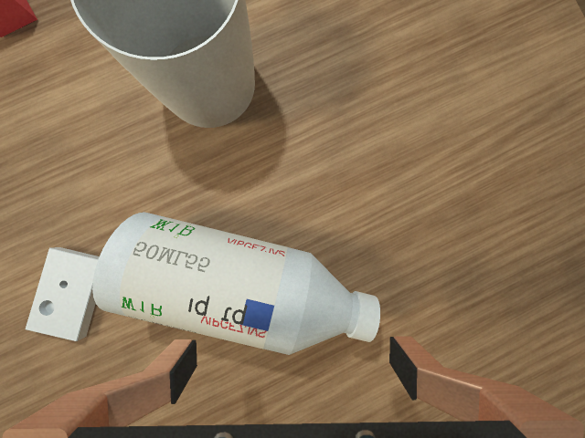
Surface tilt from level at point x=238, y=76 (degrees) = 88
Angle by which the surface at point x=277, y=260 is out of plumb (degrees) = 40
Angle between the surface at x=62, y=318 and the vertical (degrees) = 90
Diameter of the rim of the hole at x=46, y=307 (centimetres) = 1.1
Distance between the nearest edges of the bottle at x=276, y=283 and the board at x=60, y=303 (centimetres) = 3.6
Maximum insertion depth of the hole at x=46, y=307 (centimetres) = 0.5
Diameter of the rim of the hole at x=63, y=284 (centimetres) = 0.6
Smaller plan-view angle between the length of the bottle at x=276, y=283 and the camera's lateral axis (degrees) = 14
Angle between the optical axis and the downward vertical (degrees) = 3
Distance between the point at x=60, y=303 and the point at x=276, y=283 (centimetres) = 17.2
